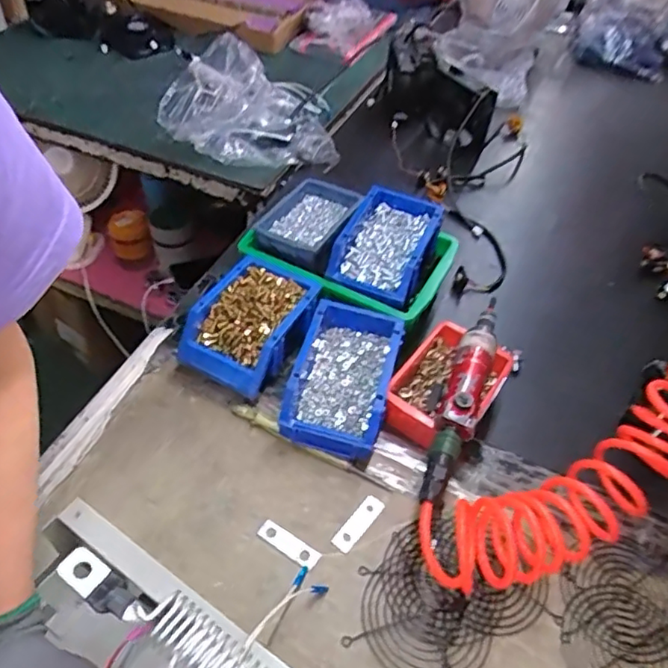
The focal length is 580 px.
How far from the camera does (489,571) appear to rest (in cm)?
52.2

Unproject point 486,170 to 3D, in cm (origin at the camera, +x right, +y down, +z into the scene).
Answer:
(27.0, -28.9, 102.3)

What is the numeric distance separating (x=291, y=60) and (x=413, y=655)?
1227 millimetres

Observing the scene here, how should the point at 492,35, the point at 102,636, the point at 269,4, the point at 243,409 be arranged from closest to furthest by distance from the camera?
the point at 102,636 → the point at 243,409 → the point at 492,35 → the point at 269,4

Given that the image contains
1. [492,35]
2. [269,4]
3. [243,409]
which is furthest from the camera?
[269,4]

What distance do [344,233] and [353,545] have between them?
349mm

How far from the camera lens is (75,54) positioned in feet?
3.93

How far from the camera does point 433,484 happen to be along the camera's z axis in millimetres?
509

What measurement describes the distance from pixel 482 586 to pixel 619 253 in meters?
0.60

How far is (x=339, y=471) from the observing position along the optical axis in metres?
0.60

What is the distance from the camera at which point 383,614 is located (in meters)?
0.51

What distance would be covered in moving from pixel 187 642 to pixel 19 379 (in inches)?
8.50

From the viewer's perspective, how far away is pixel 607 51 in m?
1.38

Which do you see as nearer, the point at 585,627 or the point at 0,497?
the point at 0,497

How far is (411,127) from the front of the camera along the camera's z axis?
1.14m

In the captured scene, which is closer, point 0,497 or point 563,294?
point 0,497

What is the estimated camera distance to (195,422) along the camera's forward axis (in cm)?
63.3

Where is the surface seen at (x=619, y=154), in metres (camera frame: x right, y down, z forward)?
(0.520, -0.327, 1.052)

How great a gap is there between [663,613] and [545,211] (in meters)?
0.66

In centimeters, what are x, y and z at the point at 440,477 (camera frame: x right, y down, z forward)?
(9.5, 12.8, 51.6)

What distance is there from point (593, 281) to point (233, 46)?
0.68 m

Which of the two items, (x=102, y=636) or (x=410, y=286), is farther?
(x=410, y=286)

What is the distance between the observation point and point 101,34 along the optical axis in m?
1.22
